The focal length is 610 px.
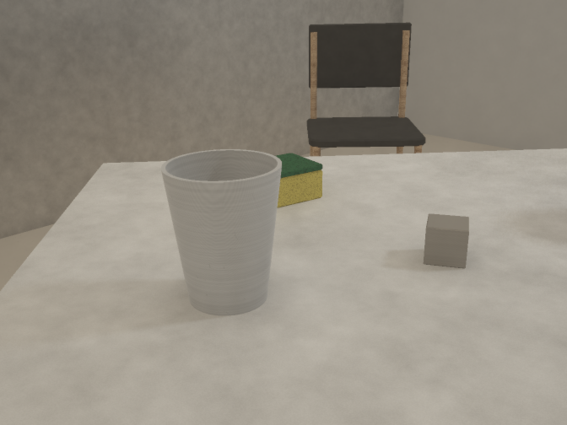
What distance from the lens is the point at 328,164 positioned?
2.574ft

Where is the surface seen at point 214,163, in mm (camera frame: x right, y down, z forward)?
(-52, -37, 453)

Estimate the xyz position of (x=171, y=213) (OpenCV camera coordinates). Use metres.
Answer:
(-0.076, 0.001, 0.412)

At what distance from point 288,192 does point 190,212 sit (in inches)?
9.77

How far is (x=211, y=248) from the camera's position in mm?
400

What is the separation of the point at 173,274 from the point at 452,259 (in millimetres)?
225

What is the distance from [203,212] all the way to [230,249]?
0.03 meters

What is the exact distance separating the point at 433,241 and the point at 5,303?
333 millimetres

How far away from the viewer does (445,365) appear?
0.37 metres

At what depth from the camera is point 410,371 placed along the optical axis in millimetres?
362

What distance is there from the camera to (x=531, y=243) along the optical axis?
53.7 cm

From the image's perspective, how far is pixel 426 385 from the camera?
34.9cm

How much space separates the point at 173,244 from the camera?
544mm

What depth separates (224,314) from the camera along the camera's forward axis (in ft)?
1.39

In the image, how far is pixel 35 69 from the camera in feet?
8.31

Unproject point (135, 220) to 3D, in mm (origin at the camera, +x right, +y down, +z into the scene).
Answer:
(-148, 8, 603)

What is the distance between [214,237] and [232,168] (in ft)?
0.26
